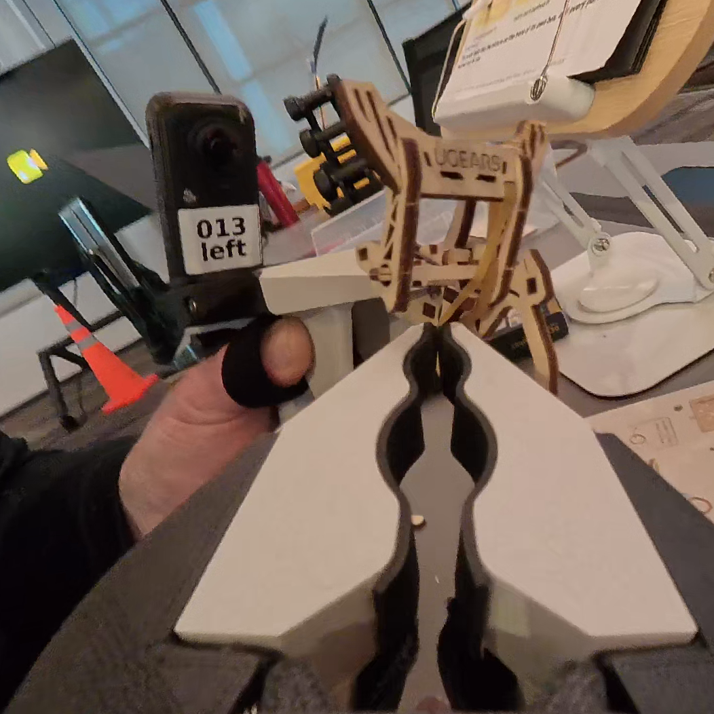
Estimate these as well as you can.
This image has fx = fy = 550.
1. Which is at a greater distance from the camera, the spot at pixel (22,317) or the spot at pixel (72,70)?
the spot at pixel (22,317)
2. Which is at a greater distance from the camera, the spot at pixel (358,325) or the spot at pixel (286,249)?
the spot at pixel (286,249)
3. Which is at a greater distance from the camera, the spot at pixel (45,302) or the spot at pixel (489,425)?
the spot at pixel (45,302)
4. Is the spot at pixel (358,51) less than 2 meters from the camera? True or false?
false
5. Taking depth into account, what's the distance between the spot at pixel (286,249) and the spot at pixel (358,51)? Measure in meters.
4.36 meters
